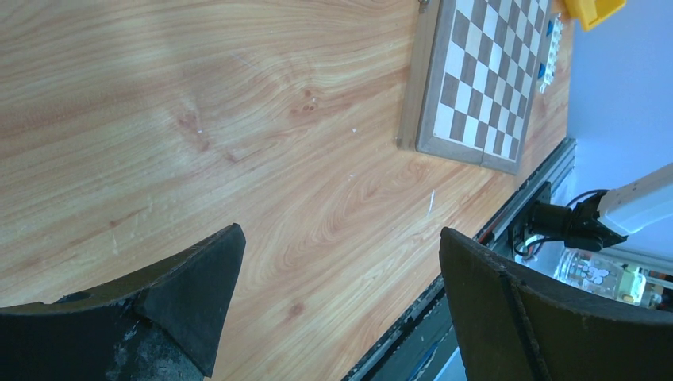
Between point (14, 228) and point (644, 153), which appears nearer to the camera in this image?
point (14, 228)

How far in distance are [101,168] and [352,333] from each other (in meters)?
0.270

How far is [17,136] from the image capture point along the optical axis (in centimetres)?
15.2

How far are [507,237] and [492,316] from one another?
1.870 ft

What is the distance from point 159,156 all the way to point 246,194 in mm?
61

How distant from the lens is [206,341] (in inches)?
4.37

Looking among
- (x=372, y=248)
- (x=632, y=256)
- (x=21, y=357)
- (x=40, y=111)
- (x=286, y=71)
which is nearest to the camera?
(x=21, y=357)

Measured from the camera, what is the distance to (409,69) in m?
0.337

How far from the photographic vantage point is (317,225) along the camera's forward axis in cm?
28.9

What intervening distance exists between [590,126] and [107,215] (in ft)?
3.147

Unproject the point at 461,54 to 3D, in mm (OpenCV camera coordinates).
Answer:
(123, -144, 353)

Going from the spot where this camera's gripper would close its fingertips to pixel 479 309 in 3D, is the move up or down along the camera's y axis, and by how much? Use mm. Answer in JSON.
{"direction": "down", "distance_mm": 18}

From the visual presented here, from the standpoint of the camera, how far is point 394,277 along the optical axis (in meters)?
0.386

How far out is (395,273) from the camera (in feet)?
1.261

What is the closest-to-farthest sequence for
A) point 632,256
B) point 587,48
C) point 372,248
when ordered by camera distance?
point 372,248 < point 587,48 < point 632,256

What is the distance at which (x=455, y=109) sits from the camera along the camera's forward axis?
36.4 centimetres

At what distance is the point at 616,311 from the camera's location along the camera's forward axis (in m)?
0.066

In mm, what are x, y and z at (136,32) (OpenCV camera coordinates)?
(-107, -84, 176)

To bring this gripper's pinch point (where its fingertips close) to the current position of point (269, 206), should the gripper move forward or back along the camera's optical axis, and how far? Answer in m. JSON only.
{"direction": "forward", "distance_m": 0.103}

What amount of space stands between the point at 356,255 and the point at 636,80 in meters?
0.764

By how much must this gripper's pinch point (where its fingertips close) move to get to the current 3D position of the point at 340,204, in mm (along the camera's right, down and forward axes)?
(0, -8, 155)

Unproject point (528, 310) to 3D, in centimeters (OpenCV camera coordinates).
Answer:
(4.3, 2.7, 7.9)

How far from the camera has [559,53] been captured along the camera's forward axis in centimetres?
64.4

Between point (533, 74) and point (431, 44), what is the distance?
10.69 inches

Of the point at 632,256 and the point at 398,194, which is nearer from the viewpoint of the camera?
the point at 398,194

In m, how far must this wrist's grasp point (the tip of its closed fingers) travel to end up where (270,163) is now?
0.116

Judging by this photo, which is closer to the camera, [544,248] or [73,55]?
[73,55]
